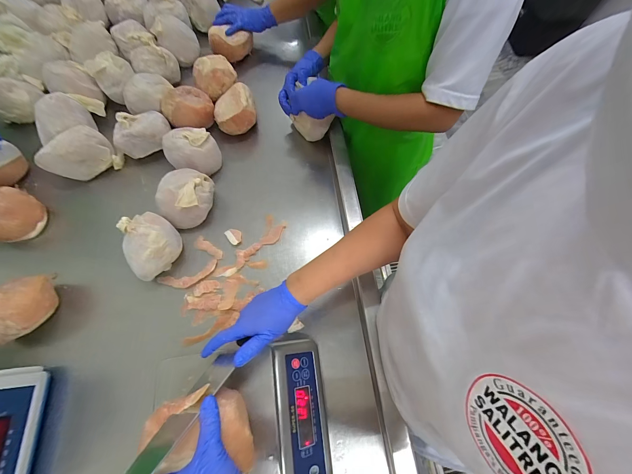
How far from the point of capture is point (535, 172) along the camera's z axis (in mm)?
205

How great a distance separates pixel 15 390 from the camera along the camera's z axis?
1.522ft

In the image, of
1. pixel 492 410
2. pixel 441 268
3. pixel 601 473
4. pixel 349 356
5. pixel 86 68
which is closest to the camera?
pixel 601 473

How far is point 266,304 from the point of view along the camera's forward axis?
411 mm

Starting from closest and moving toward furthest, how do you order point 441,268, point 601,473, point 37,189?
point 601,473
point 441,268
point 37,189

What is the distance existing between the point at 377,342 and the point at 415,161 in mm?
478

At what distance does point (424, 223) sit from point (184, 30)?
1068mm

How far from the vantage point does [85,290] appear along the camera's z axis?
64.1 cm

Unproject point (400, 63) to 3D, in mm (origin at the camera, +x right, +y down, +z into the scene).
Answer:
(152, -312, 484)

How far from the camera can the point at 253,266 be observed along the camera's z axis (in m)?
0.615

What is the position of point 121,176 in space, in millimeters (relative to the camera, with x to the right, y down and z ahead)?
(-547, -169, 760)

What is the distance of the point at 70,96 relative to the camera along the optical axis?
29.00 inches

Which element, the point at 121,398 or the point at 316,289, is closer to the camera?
the point at 316,289

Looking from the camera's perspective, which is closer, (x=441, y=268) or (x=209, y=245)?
(x=441, y=268)

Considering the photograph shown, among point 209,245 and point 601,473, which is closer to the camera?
point 601,473

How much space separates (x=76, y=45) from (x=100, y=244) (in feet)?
2.095

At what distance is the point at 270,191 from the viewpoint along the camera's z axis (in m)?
0.681

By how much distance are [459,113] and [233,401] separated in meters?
0.598

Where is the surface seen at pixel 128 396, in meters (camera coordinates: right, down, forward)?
(-0.425, 0.361, 0.611)

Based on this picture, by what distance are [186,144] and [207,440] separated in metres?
0.623

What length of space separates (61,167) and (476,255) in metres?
0.911

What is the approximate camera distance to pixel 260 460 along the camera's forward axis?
14.92 inches

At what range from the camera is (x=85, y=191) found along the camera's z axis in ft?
2.422
